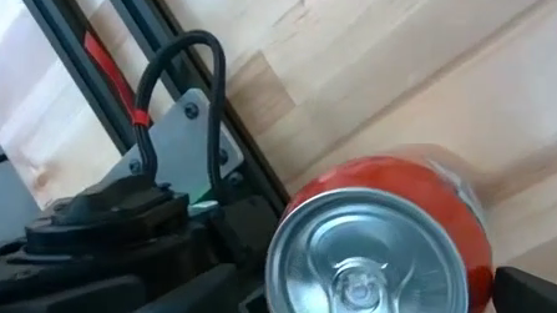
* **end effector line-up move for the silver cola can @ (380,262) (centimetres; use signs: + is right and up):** 0.2, 1.1
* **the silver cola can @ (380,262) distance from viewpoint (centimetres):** 9.7
